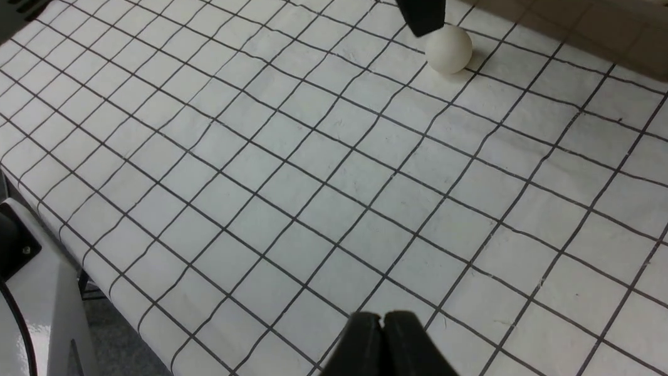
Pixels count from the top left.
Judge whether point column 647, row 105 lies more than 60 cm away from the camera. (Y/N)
N.

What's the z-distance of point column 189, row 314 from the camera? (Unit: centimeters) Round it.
Somewhere near 45 cm.

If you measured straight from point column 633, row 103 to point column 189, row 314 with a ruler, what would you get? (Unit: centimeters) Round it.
About 38 cm apart.

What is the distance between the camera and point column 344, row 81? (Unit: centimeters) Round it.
Maybe 54 cm.

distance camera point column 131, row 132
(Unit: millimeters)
595 mm.

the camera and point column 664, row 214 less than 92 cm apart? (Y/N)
Y.

